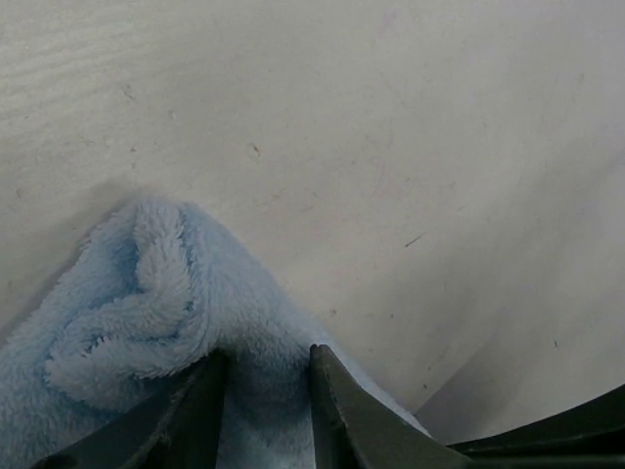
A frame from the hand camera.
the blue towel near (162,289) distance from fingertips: 0.035 m.
